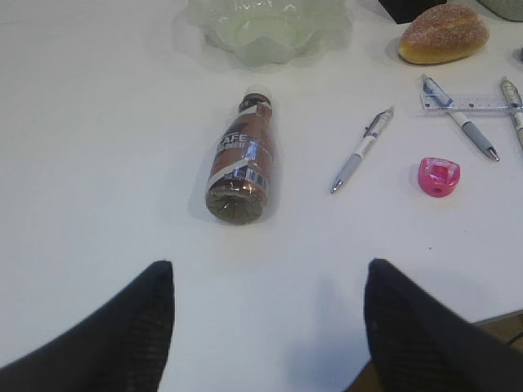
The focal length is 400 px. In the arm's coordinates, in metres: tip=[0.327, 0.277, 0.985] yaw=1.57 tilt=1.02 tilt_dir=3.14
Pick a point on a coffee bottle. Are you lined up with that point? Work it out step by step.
Coffee bottle: at (237, 198)
Going straight down, the gripper lands: below the picture
Error right in the picture ≈ -0.024 m
Error up in the picture ≈ 0.158 m
Picture right, in the arm's axes = (cos(yaw), sin(yaw)) = (cos(1.57), sin(1.57)) = (0.001, 1.000)
Picture up, in the arm's axes = (-sin(yaw), cos(yaw)) = (-1.000, 0.001)
Move = error right × picture right + error up × picture up = -0.024 × (0.001, 1.000) + 0.158 × (-1.000, 0.001) = (-0.158, -0.024) m
New position = tip + move = (0.327, 0.277) + (-0.158, -0.024) = (0.169, 0.253) m
Distance to move = √((-0.158)² + (-0.024)²) = 0.160 m
Lined up (within 0.02 m)? 0.160 ≥ 0.02, so no
